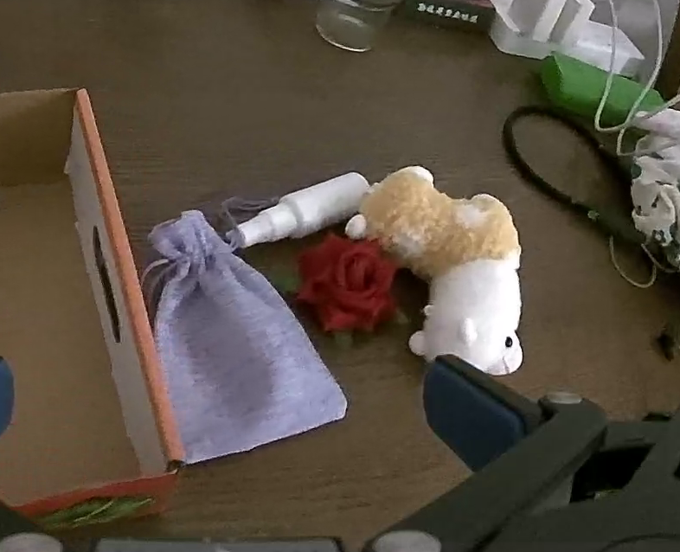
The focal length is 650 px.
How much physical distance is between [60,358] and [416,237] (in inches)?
8.43

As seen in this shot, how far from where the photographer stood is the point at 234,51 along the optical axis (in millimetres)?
520

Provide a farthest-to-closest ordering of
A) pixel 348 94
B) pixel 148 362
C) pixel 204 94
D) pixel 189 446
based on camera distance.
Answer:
pixel 348 94
pixel 204 94
pixel 189 446
pixel 148 362

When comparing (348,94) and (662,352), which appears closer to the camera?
(662,352)

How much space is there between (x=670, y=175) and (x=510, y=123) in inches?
6.09

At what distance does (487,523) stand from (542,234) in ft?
1.489

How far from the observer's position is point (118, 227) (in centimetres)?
28.8

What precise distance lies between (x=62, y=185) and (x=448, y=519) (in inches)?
14.61

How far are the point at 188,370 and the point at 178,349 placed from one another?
13mm

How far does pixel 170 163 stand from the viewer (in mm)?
422

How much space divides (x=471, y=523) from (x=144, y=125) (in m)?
0.420

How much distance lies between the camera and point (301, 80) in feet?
1.709

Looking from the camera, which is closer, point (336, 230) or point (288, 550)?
point (288, 550)

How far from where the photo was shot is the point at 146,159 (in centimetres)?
41.8

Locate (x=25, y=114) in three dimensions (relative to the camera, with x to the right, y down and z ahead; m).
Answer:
(-0.179, -0.091, 0.332)

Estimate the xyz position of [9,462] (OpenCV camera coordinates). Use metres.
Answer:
(-0.154, 0.094, 0.274)

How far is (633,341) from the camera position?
456 millimetres

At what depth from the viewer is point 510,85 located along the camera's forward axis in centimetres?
61.9

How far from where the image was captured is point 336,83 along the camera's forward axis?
1.745 feet

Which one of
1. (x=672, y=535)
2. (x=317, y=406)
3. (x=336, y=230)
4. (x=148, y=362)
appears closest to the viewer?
(x=672, y=535)

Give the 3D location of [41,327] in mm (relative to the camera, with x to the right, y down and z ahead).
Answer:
(-157, 30, 320)

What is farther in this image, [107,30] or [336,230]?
[107,30]

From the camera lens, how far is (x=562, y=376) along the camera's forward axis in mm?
415
